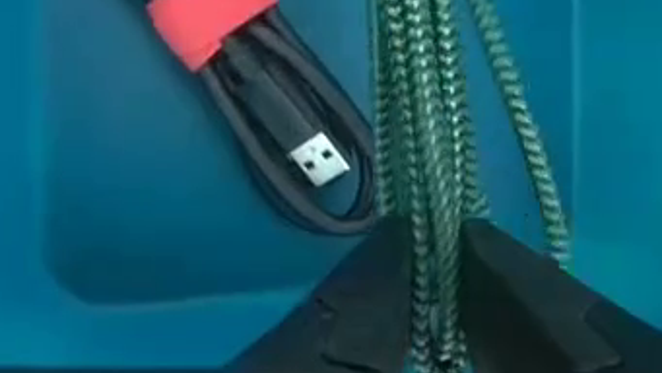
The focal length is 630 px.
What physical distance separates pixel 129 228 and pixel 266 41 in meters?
0.065

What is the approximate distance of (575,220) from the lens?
21.1 centimetres

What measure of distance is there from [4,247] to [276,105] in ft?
0.233

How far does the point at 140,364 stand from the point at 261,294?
3.9cm

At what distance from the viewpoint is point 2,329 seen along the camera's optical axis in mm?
144

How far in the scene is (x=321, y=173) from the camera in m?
0.170

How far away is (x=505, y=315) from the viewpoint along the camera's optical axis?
8.0 cm

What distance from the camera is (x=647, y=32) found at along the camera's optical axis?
0.177 metres

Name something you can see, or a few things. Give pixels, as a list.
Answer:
- black USB cable (208, 70)

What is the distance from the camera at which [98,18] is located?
0.561ft

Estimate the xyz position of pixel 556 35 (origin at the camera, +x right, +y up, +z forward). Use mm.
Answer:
(77, 51, 207)

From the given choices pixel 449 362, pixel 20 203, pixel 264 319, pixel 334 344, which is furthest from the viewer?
pixel 264 319

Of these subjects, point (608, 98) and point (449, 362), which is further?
point (608, 98)

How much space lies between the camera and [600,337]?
0.065m

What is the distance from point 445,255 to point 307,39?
107mm

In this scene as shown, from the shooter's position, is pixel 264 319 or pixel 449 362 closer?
pixel 449 362

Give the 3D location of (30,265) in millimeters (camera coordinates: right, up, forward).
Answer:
(-77, -20, 169)

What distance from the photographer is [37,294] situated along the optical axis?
171mm
